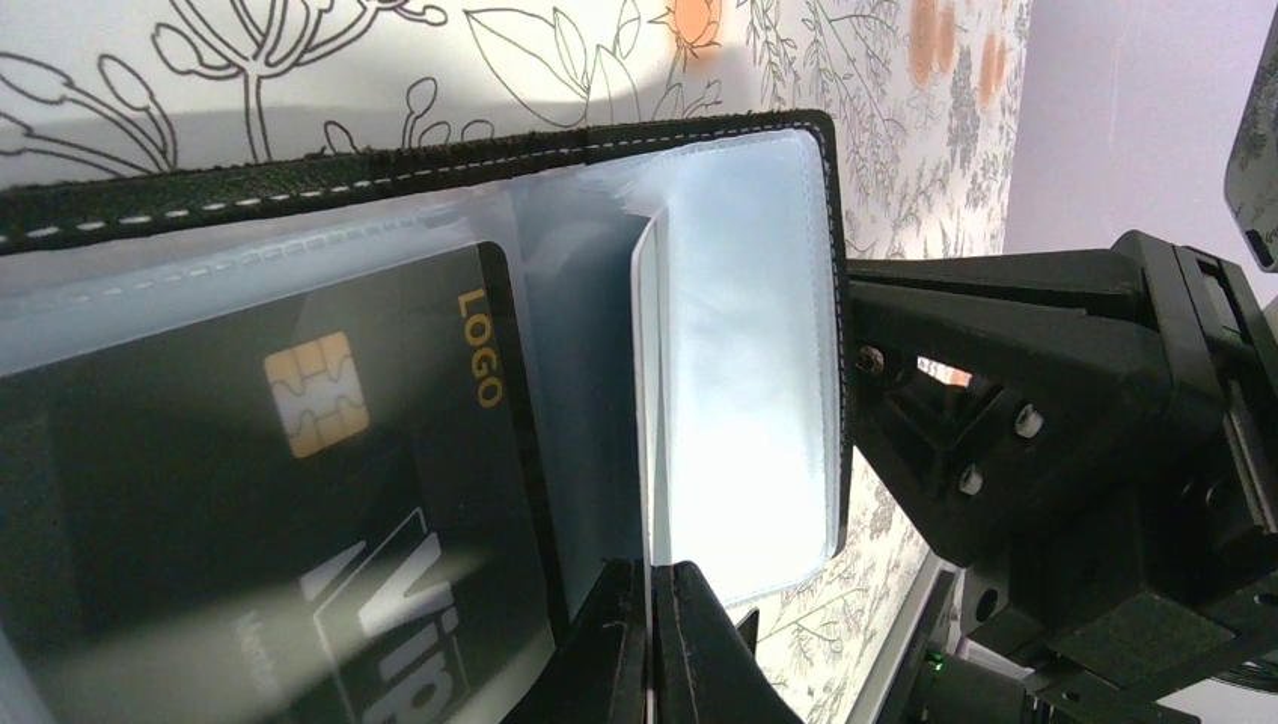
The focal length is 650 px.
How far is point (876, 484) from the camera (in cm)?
30.2
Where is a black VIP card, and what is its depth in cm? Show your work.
Pixel: (290, 471)
Endpoints: (69, 550), (538, 469)
Apparent span = sqrt((538 - 69)^2 + (550 - 469)^2) = 476 px
Real span ≈ 4.9 cm
Depth = focal length * real span / apparent span = 650 * 4.9 / 476 = 6.7 cm
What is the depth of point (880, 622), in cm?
36.3
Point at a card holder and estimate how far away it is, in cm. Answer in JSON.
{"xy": [641, 237], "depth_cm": 9.7}
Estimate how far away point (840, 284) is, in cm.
12.9
